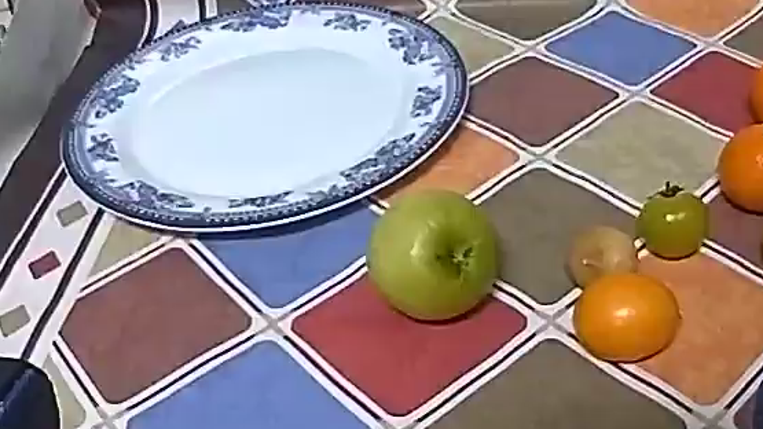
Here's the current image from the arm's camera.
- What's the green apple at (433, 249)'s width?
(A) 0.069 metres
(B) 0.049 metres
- B
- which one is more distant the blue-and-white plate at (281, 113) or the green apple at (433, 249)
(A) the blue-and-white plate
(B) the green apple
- A
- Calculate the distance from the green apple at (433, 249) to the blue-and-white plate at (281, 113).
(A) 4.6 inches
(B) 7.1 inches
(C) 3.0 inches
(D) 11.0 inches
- B
